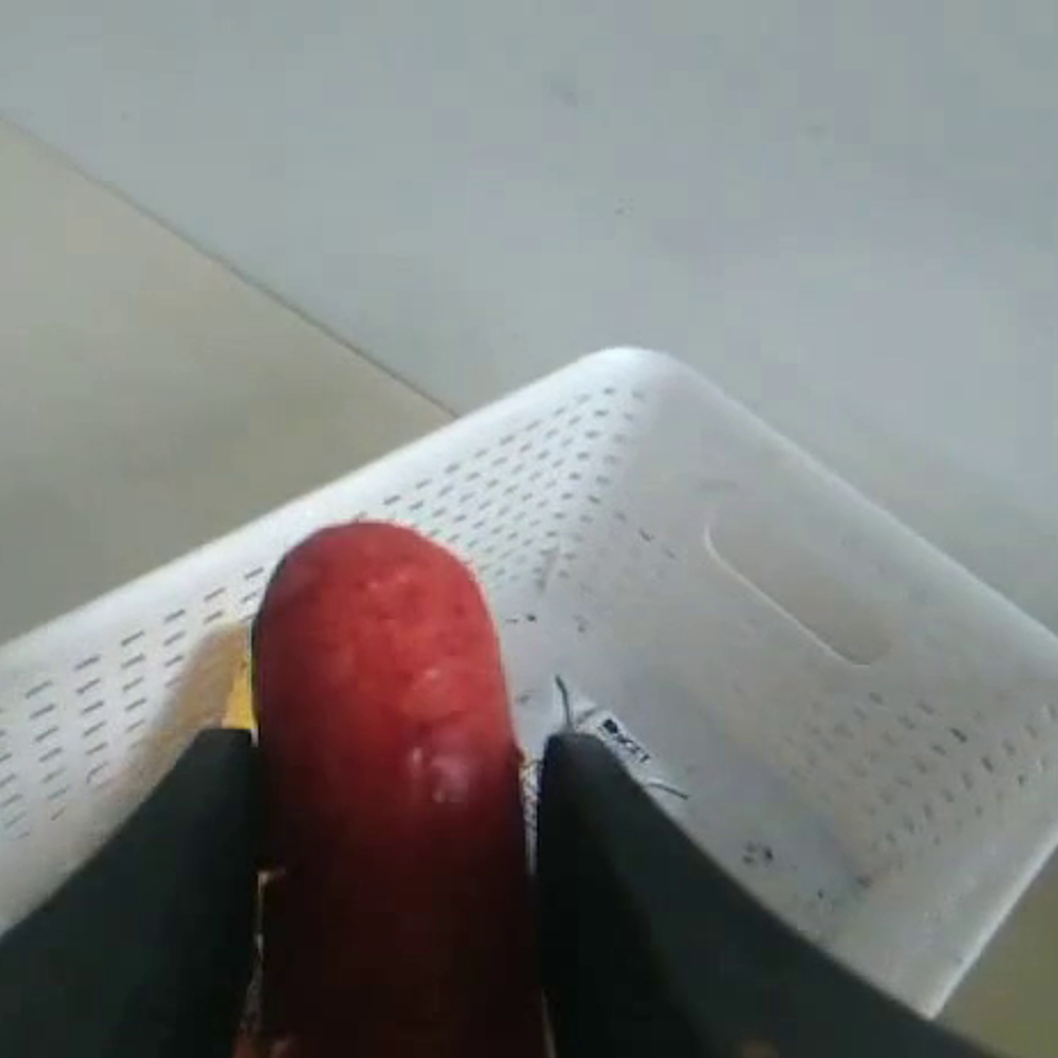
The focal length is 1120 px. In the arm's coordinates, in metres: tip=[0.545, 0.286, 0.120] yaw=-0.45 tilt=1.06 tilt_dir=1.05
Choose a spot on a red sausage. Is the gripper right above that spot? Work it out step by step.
Red sausage: at (394, 730)
Spot straight below the gripper: (406, 816)
Offset right in the image ≈ -0.005 m
Offset up in the image ≈ -0.002 m
Image right, in the arm's axes = (cos(yaw), sin(yaw)) = (cos(-0.45), sin(-0.45)) = (0.900, -0.435)
Image up, in the arm's axes = (-sin(yaw), cos(yaw)) = (0.435, 0.900)
Move = offset right × image right + offset up × image up = -0.005 × (0.900, -0.435) + (-0.002) × (0.435, 0.900) = (-0.005, 0.000) m
New position = tip + move = (0.545, 0.286) + (-0.005, 0.000) = (0.540, 0.286) m
Distance to move = √((-0.005)² + 0.000²) = 0.005 m
Lined up (within 0.02 m)? 0.005 < 0.02, so yes
